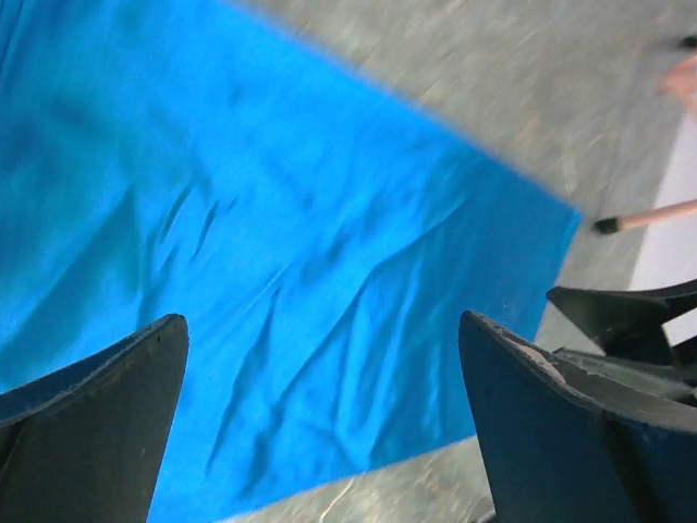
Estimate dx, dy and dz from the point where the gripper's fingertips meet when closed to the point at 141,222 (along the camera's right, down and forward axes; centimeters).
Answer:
(-7.0, -3.4, 2.7)

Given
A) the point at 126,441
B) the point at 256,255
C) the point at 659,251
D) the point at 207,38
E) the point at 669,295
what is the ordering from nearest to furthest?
1. the point at 126,441
2. the point at 207,38
3. the point at 256,255
4. the point at 669,295
5. the point at 659,251

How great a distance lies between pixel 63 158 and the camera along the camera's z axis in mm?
152

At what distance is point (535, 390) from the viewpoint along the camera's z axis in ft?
0.314

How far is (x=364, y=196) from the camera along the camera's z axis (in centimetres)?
26.1

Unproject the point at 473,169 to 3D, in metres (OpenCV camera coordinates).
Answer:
(0.087, -0.064, 0.333)

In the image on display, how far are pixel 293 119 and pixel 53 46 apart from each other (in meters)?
0.098

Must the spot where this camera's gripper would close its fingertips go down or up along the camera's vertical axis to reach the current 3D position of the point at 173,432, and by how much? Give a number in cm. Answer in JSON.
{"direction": "down", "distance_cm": 5.9}

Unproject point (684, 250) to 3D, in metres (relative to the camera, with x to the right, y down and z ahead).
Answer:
(0.503, -0.017, 0.725)

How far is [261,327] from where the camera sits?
0.763 ft

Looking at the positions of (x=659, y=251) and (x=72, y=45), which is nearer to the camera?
(x=72, y=45)

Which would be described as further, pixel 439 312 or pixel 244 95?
pixel 439 312

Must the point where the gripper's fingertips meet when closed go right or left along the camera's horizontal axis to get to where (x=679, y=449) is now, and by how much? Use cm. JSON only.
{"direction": "right", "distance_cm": 4.9}

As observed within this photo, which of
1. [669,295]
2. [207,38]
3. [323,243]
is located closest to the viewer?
[207,38]

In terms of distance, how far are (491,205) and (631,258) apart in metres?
0.454

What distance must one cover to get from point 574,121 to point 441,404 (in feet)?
0.917

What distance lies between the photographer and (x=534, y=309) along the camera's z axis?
1.586 ft

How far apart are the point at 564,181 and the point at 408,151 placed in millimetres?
243

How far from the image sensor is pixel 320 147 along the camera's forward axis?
230 millimetres

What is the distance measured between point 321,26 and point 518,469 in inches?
7.60

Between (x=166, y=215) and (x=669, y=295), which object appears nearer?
(x=166, y=215)

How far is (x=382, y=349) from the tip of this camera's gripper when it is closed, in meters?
0.171

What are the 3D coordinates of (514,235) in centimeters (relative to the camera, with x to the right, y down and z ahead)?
(14.1, -2.2, 40.7)

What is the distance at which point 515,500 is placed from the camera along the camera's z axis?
0.349ft

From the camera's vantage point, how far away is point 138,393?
108mm

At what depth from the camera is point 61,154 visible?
0.151 metres

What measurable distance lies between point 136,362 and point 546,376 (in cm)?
8.9
